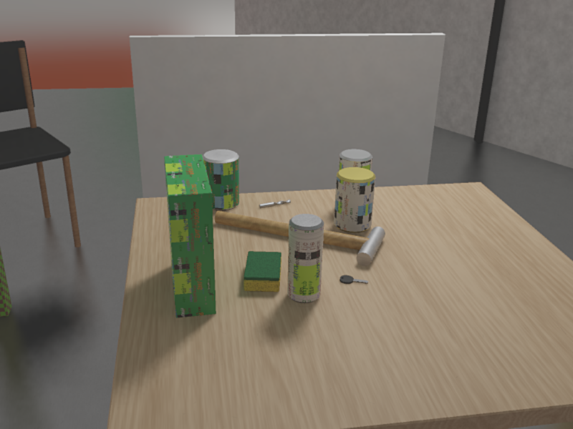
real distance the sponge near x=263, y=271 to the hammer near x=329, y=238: 18.1 centimetres
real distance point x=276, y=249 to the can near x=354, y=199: 17.3 centimetres
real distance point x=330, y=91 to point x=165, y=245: 71.6 centimetres
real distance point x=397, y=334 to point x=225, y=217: 44.5 centimetres
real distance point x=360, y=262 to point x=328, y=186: 69.5 centimetres
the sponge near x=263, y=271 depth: 101.6 centimetres
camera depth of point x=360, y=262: 109.2 centimetres
